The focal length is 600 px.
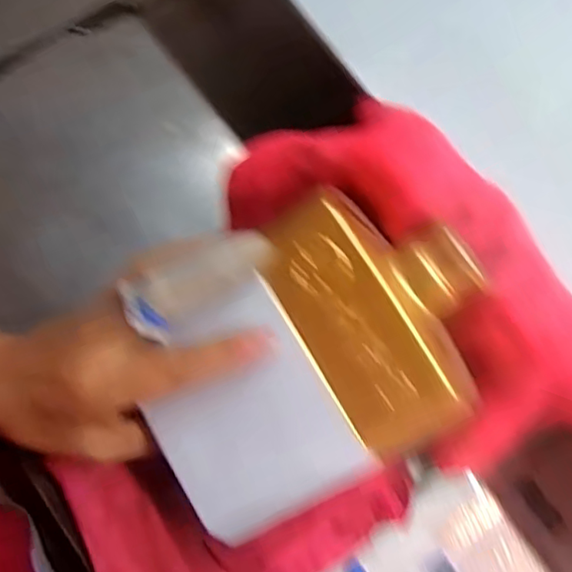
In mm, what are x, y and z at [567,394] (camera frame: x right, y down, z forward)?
(125, 48, 270)

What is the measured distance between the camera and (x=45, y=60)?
43.6cm

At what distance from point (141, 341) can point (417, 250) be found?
0.12 metres

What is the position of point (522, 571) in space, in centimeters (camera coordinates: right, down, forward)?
(14.4, 17.4, 37.3)

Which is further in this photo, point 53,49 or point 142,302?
point 53,49

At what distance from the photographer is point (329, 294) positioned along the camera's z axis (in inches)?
10.02

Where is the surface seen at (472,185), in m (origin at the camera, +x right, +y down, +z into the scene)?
(0.084, -0.045, 0.272)

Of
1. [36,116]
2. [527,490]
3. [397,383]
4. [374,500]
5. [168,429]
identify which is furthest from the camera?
[36,116]

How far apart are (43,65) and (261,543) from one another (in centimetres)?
35.6

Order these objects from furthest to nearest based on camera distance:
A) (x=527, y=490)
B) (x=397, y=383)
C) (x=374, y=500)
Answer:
1. (x=527, y=490)
2. (x=374, y=500)
3. (x=397, y=383)

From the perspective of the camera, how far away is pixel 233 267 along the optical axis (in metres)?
0.26

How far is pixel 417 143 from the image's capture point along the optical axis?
0.28 m

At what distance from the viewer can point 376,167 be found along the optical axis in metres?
0.28

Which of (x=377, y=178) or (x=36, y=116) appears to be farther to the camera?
(x=36, y=116)

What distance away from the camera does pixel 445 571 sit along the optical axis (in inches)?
14.46

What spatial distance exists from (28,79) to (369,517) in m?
0.38

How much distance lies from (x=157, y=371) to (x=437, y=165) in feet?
0.51

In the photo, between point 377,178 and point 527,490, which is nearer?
point 377,178

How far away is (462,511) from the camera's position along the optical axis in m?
0.37

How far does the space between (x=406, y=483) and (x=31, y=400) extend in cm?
21.2

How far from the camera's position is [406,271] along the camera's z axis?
0.852ft

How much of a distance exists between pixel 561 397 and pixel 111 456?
0.697 feet

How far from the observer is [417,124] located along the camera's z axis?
0.28 meters
